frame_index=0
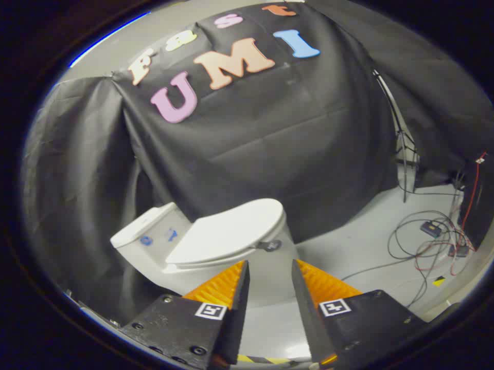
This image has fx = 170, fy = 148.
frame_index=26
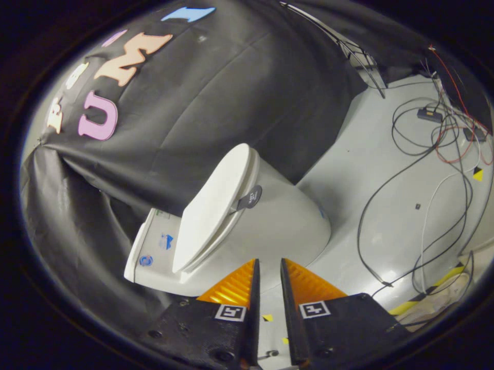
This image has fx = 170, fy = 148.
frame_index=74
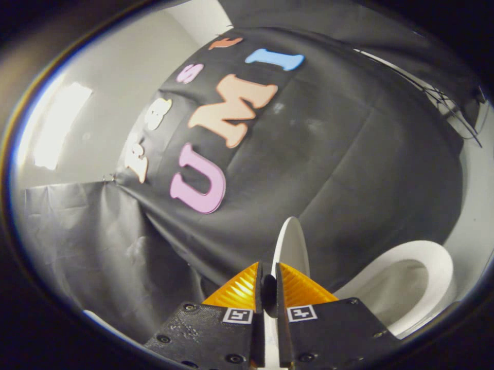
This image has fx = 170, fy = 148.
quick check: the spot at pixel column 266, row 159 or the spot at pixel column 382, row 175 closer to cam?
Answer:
The spot at pixel column 382, row 175.
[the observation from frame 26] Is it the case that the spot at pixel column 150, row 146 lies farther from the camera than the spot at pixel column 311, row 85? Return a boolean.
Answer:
True
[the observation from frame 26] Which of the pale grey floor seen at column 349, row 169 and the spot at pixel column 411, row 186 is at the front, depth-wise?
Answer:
The spot at pixel column 411, row 186.
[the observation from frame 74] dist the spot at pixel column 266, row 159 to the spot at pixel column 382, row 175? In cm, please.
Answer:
Approximately 38.5 cm.
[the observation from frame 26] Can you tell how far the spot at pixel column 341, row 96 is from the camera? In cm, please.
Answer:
Approximately 54.3 cm.
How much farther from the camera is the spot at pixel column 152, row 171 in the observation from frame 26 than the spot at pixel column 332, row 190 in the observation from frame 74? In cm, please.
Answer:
24.9 cm.
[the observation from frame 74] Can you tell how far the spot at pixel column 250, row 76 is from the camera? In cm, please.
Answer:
Approximately 55.8 cm.
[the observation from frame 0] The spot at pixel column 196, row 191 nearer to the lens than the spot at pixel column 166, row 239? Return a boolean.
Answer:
False
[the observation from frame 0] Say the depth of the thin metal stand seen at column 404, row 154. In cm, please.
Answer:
Approximately 56.5 cm.
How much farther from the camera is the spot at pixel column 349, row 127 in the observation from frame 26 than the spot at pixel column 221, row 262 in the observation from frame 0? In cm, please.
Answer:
26.5 cm.
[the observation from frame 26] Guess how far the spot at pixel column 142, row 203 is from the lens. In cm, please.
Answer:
Approximately 75.6 cm.
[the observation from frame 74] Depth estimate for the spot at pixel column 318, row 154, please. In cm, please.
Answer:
Approximately 46.6 cm.
